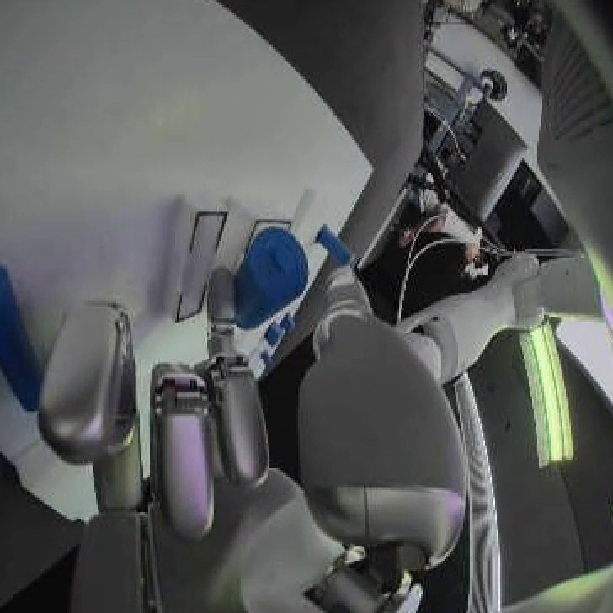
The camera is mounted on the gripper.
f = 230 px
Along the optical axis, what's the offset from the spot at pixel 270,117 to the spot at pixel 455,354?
23.5 cm farther.
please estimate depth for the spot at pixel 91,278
About 6.2 cm from the camera.
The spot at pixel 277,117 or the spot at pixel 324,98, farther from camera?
The spot at pixel 324,98.
